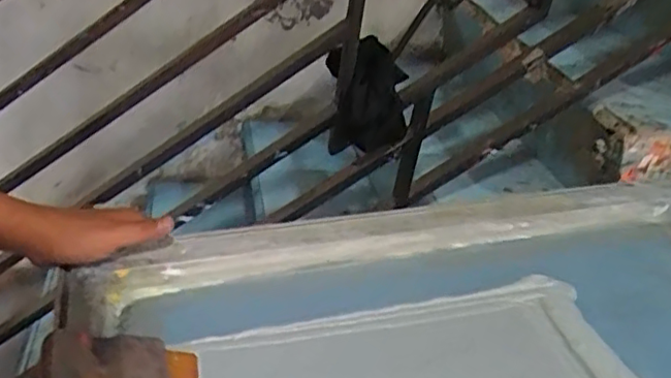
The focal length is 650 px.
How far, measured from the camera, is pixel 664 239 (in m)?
0.669

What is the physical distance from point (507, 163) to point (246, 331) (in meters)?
0.968

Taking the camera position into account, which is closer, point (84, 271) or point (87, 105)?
point (84, 271)

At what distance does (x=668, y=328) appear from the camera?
0.577 metres

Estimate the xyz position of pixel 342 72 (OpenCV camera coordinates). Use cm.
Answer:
(1.0, -17.1, 95.1)

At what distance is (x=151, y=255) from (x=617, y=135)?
0.805m

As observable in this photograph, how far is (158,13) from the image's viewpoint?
1669mm

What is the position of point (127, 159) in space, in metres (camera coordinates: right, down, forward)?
(-0.643, -0.091, 1.999)

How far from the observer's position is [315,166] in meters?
1.683

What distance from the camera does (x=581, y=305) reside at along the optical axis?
23.05 inches

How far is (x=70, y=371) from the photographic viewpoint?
1.428 feet

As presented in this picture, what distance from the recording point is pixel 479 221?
0.646 meters

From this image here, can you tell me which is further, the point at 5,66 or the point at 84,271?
the point at 5,66

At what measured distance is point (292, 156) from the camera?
1714 millimetres

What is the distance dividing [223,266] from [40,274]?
5.157ft

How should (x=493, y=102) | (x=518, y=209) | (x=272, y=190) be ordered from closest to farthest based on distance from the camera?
(x=518, y=209) < (x=493, y=102) < (x=272, y=190)

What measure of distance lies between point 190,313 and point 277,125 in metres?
1.240

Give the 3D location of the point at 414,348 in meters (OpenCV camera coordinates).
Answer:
(0.066, 0.133, 0.540)

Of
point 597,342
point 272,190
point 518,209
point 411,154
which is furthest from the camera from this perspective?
point 272,190

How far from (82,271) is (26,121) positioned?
134.5cm

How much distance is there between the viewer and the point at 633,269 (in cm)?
62.9

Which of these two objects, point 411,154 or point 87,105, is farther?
point 87,105

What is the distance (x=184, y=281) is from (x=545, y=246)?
1.161ft
